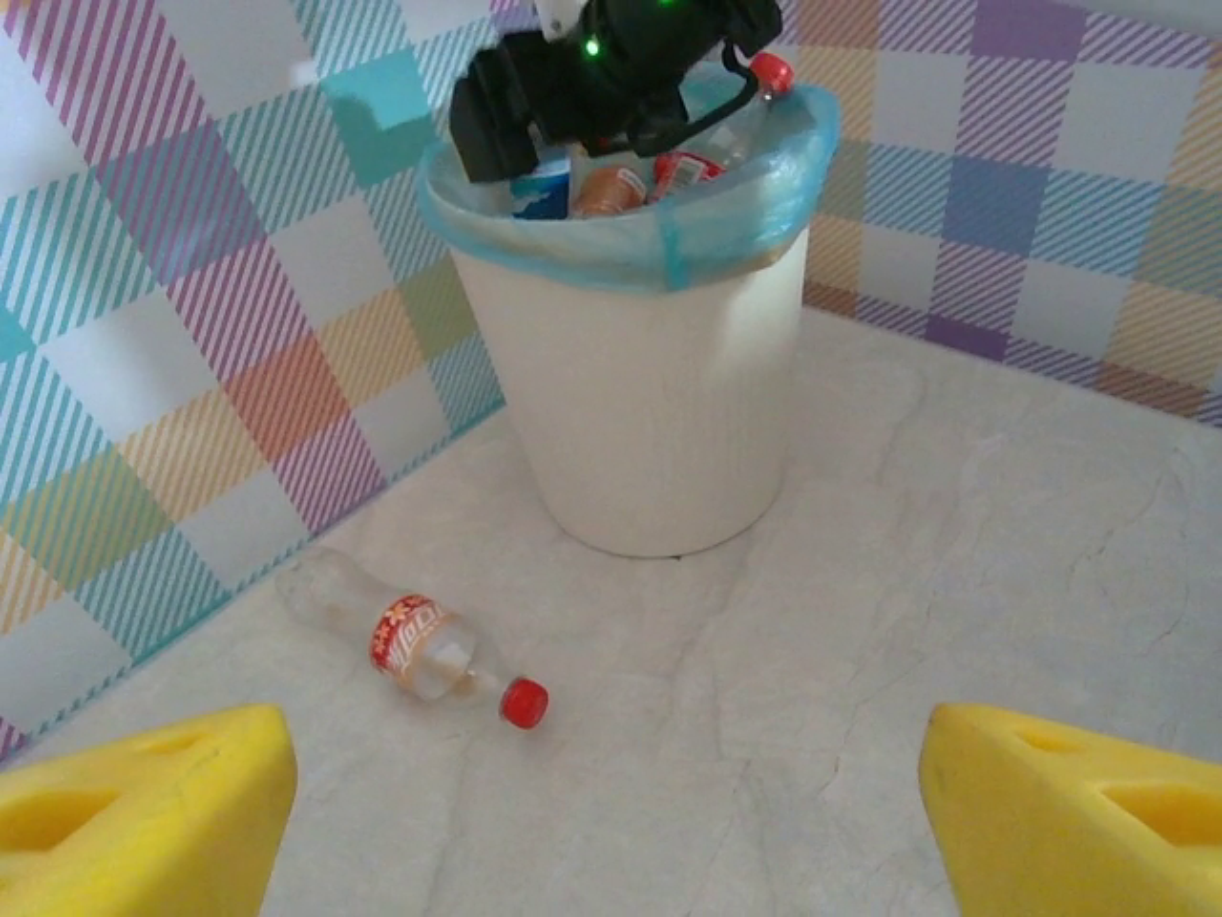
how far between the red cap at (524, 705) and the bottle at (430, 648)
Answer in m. 0.078 metres
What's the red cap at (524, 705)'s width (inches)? 1.2 inches
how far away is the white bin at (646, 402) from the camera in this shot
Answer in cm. 49.1 centimetres
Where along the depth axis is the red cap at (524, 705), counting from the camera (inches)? 19.1 inches
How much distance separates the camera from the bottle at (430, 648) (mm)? 511 millimetres
